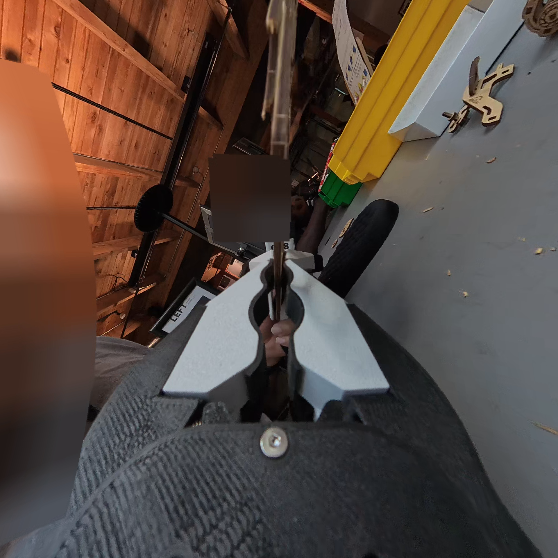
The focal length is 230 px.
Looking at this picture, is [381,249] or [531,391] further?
[381,249]

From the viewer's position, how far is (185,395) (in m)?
0.063

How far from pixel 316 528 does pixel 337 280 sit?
0.831ft

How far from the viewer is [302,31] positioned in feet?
13.544

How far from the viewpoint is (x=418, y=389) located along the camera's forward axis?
0.211ft

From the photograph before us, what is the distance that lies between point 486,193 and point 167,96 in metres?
4.531

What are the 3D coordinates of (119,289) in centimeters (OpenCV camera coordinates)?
(-322.1, 22.1, 474.0)

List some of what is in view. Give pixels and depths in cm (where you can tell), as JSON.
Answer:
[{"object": "white box", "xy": [434, 90]}, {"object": "green bin", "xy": [339, 190], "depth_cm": 70.8}, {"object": "yellow bin", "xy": [377, 114], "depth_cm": 40.4}]

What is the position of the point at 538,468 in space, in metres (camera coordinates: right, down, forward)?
(0.069, 0.050, 0.062)

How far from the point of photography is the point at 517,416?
0.236ft

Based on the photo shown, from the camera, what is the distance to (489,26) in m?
0.211

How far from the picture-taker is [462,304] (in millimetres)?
113

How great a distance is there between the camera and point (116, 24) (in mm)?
2376

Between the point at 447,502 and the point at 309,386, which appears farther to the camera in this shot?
the point at 309,386

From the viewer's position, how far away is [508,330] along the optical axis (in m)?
0.088

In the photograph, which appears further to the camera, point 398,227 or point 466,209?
point 398,227

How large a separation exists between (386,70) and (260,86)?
17.389ft

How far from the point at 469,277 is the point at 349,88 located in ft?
4.751
